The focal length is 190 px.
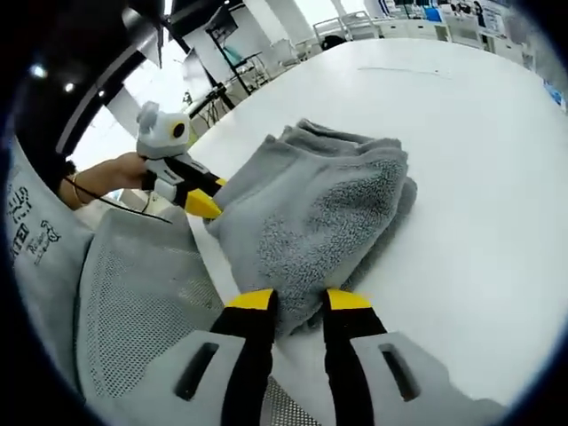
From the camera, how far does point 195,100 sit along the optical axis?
2.714ft

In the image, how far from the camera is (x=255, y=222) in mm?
162

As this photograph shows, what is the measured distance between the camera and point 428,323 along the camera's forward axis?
0.306 feet

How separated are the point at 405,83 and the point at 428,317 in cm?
39.8

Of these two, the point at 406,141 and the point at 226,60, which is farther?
the point at 226,60

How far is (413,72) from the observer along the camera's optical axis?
0.949ft

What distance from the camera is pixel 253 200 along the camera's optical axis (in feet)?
0.598

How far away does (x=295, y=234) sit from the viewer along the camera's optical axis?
0.132 metres

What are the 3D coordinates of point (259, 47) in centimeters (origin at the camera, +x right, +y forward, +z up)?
(-84.1, 335.3, 395.7)

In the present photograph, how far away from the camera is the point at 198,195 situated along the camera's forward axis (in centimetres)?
20.6

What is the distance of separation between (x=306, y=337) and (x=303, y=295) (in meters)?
0.056

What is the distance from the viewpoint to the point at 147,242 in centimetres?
22.1

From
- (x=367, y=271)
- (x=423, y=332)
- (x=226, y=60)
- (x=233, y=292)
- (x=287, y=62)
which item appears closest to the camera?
(x=423, y=332)

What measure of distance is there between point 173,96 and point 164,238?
4198 mm

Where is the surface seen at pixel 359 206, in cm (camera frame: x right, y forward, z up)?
(4.4, 12.1, 0.1)

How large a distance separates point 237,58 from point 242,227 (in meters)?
2.010

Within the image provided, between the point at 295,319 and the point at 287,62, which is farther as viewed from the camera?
the point at 287,62

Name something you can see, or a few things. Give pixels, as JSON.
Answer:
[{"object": "wide white tabletop", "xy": [479, 177]}]
